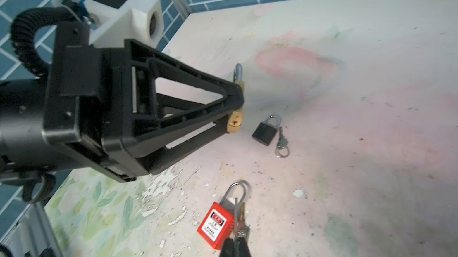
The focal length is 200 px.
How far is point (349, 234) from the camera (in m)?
0.219
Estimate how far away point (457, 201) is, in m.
0.195
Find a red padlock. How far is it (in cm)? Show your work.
Pixel: (214, 229)
Edge pixels: (211, 205), (234, 219)
Apparent span = √((234 - 211)² + (219 - 205)²) = 27 px
Actual span ≈ 3.8 cm
Depth = focal length × actual span / apparent span = 200 × 3.8 / 27 = 28.1 cm
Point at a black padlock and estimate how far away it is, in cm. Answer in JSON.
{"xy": [265, 132], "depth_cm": 31.7}
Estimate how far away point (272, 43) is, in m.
0.433
